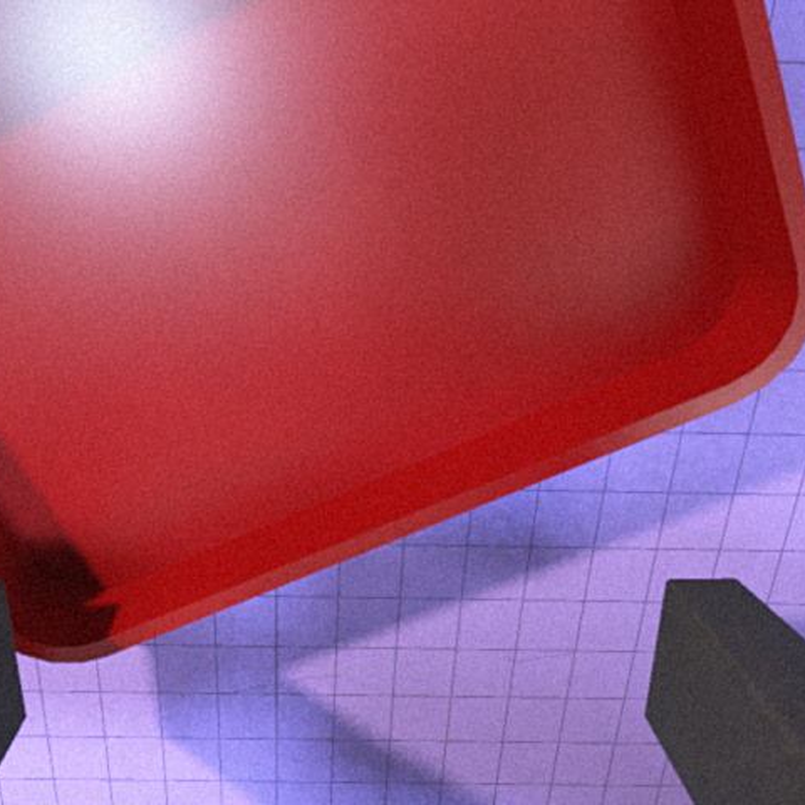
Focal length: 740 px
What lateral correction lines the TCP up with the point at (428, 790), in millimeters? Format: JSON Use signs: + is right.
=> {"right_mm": 17}
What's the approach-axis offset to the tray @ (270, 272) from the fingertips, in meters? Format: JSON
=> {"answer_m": 0.014}
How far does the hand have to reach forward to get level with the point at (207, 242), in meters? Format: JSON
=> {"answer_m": 0.014}
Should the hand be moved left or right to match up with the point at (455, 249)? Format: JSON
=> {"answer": "right"}
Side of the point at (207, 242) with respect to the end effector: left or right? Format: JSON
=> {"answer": "left"}
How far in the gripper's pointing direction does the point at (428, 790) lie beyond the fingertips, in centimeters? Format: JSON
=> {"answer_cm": 2.2}
